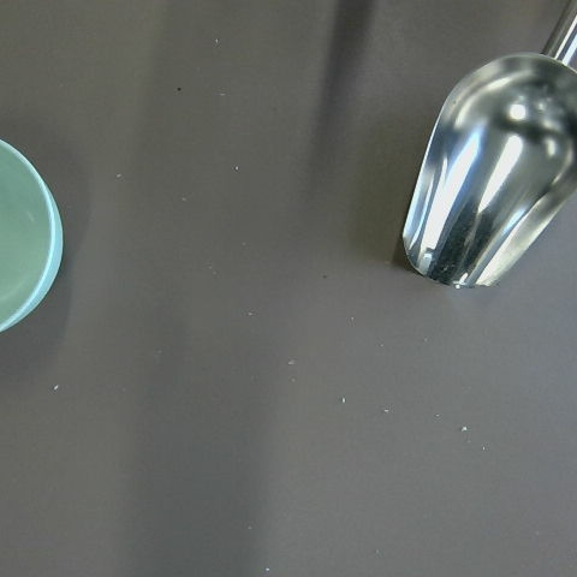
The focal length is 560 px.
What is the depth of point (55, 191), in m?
0.393
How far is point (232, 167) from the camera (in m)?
0.388
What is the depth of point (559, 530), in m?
0.362
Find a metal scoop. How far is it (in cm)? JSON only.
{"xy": [516, 135], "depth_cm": 32.3}
